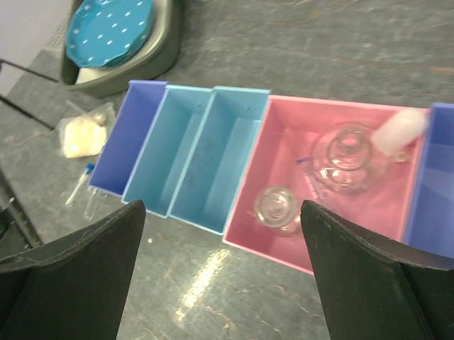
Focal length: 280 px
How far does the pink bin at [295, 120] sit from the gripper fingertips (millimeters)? 224 mm
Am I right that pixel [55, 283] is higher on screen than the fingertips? no
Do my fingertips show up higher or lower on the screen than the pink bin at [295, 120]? lower
